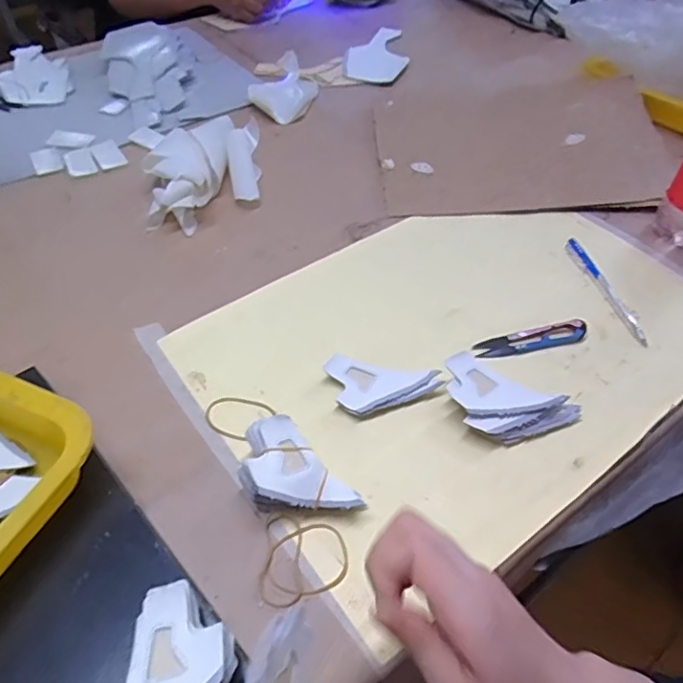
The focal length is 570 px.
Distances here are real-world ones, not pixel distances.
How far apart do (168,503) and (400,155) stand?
17.76 inches

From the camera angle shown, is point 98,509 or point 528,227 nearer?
point 98,509

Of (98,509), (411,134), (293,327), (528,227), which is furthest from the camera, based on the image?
(411,134)

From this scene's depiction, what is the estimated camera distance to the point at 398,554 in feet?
0.870

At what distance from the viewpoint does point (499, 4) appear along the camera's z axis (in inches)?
36.61

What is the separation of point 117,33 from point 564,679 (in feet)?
3.087

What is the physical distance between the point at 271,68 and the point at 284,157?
0.238 m

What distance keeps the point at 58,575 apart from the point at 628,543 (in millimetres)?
1114

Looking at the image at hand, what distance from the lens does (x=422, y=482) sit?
409 millimetres

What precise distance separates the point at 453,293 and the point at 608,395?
155 mm

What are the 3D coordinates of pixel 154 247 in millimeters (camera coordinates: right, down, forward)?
(-191, -96, 582)

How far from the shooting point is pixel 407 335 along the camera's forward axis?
501mm

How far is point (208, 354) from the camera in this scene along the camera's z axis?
48.0 centimetres

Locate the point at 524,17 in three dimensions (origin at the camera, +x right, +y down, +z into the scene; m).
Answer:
(0.295, -0.521, 0.916)

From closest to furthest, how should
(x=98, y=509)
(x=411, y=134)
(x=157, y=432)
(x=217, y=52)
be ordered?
(x=98, y=509) → (x=157, y=432) → (x=411, y=134) → (x=217, y=52)

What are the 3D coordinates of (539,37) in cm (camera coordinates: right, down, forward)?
(30.7, -47.3, 88.6)

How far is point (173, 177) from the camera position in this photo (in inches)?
22.97

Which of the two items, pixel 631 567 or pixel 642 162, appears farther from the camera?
pixel 631 567

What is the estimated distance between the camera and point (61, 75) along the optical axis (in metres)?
0.797

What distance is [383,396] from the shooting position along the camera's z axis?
0.445 m

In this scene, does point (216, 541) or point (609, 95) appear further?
point (609, 95)

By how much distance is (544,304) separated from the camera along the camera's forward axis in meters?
0.518

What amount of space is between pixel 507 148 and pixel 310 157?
225 millimetres
